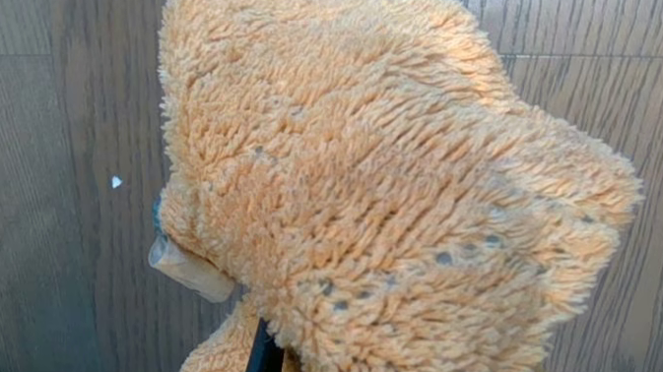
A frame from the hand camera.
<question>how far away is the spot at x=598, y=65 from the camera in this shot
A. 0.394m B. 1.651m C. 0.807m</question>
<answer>A. 0.394m</answer>
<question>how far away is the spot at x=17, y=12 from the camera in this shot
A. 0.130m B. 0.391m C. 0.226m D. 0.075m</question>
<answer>B. 0.391m</answer>
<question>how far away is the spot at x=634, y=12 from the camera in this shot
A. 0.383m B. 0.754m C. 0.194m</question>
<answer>A. 0.383m</answer>
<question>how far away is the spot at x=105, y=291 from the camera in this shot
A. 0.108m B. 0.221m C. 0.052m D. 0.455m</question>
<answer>D. 0.455m</answer>
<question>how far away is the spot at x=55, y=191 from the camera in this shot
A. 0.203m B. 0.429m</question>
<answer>B. 0.429m</answer>
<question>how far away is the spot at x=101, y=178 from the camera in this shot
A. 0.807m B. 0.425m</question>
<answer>B. 0.425m</answer>
